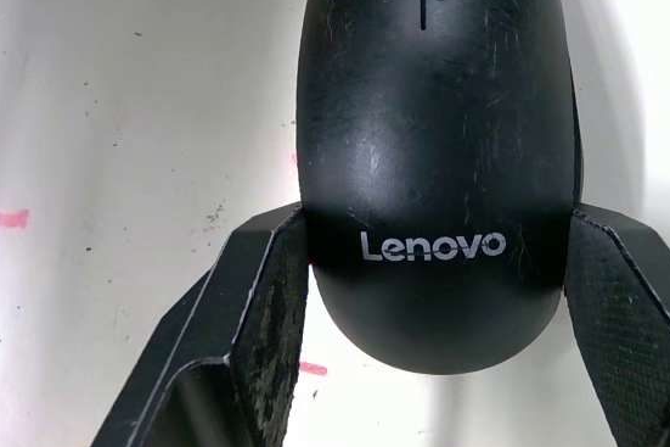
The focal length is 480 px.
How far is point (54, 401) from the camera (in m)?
0.13
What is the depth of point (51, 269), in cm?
13.5
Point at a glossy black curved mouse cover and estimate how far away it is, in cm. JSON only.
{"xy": [435, 141], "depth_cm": 8.4}
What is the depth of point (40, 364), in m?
0.13
